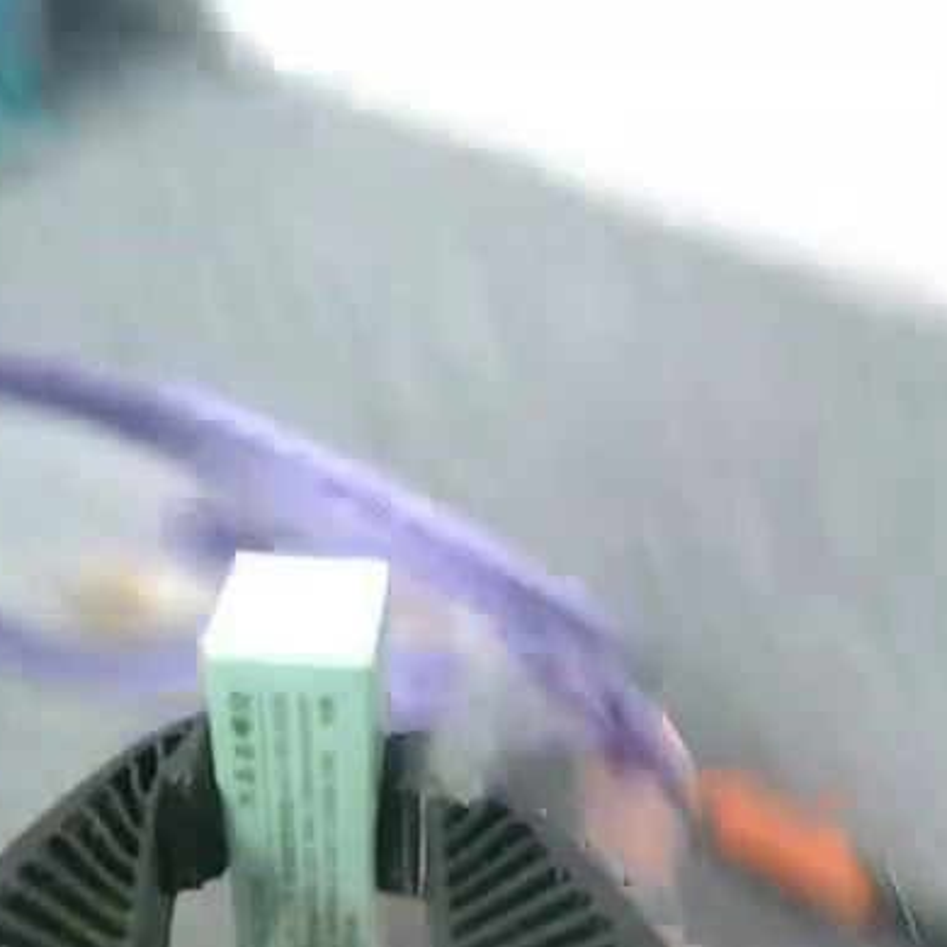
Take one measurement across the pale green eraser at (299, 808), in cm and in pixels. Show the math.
Actual span ≈ 1.7 cm
Edge pixels: (224, 808), (375, 810)
Span in pixels = sqrt((375 - 224)^2 + (810 - 808)^2) = 151 px
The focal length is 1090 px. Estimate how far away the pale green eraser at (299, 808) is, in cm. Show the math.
Distance = focal length * actual span / span in pixels = 1090 * 1.7 / 151 = 12.3 cm
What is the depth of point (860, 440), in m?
0.386
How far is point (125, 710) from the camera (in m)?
0.341
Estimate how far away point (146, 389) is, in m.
0.422
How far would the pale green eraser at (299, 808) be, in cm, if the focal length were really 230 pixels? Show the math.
Distance = focal length * actual span / span in pixels = 230 * 1.7 / 151 = 2.6 cm
